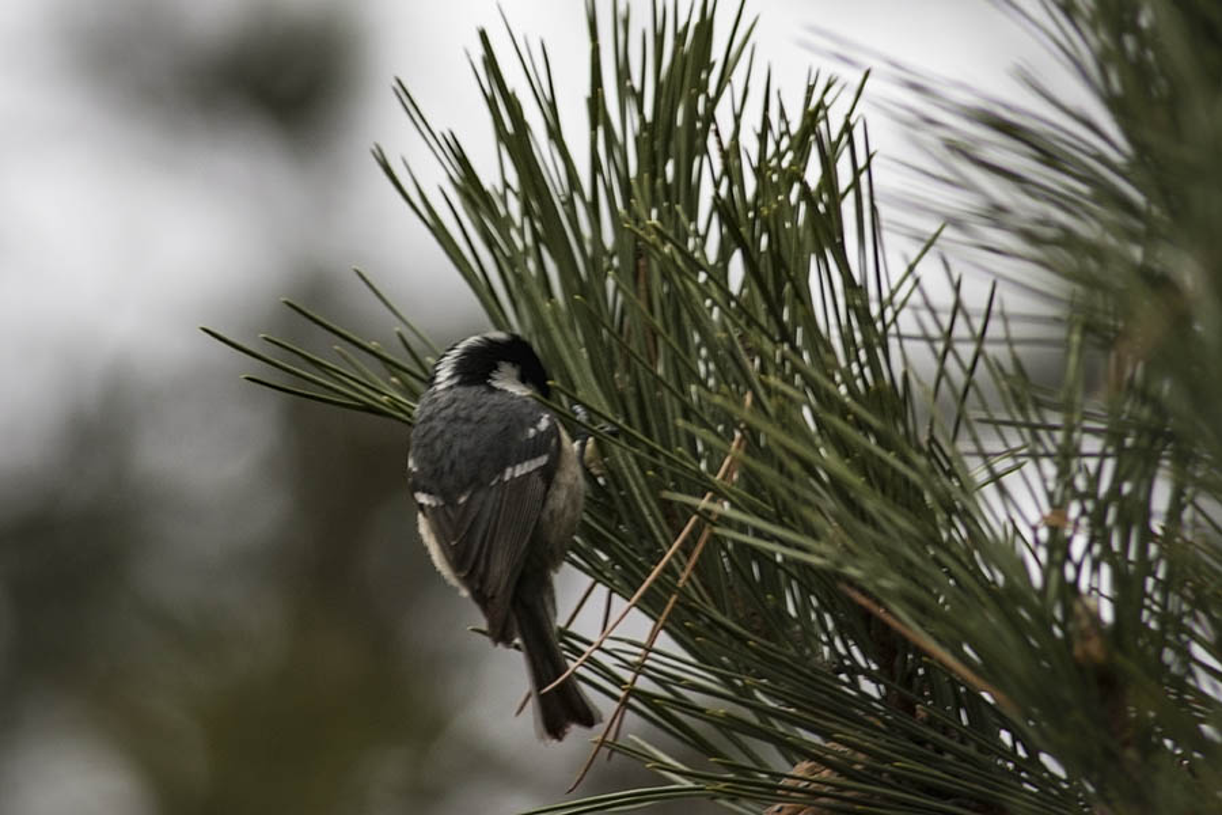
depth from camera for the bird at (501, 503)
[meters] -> About 0.548m.
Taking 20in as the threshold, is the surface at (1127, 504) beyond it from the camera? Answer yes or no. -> No.
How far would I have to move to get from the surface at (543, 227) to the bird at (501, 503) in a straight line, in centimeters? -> About 14.2cm, straight-line.
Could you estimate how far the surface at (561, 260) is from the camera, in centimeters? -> Depth: 42.0cm.
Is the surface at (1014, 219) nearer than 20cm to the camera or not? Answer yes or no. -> No.
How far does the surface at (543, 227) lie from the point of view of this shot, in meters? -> Looks like 0.419m.
